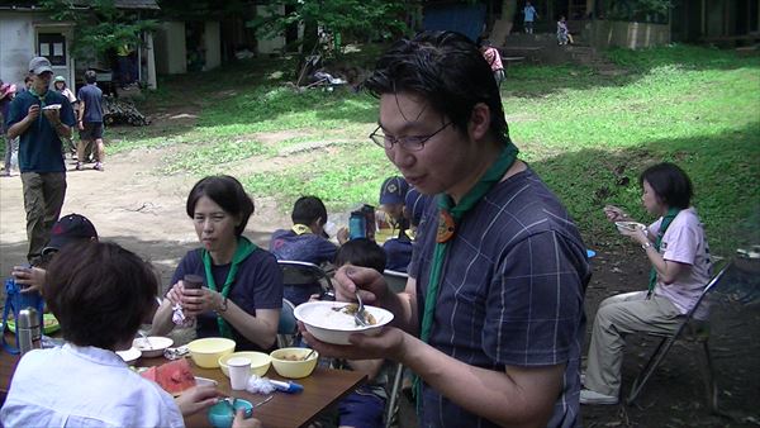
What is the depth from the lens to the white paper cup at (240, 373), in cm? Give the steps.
Edge pixels: (239, 356), (239, 390)
Actual span across the view ≈ 11.6 cm
Span in the image = 390 - 356 = 34 px
Focal length ≈ 810 px
Distance = focal length × actual span / span in the image = 810 × 11.6 / 34 = 276.4 cm
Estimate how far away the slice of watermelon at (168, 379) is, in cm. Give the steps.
Edge pixels: (142, 376), (189, 362)
Actual span across the view ≈ 16.1 cm
Span in the image = √((189 - 142)² + (376 - 362)²) = 49 px
Distance = focal length × actual span / span in the image = 810 × 16.1 / 49 = 266.1 cm
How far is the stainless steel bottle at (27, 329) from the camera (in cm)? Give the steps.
Edge pixels: (27, 307), (31, 350)
Actual span across the view ≈ 16.1 cm
Span in the image = √((31 - 27)² + (350 - 307)²) = 43 px
Distance = focal length × actual span / span in the image = 810 × 16.1 / 43 = 303.3 cm
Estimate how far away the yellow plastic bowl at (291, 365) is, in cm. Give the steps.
Edge pixels: (270, 361), (317, 361)
Actual span across the view ≈ 16.8 cm
Span in the image = 317 - 270 = 47 px
Distance = focal length × actual span / span in the image = 810 × 16.8 / 47 = 289.5 cm
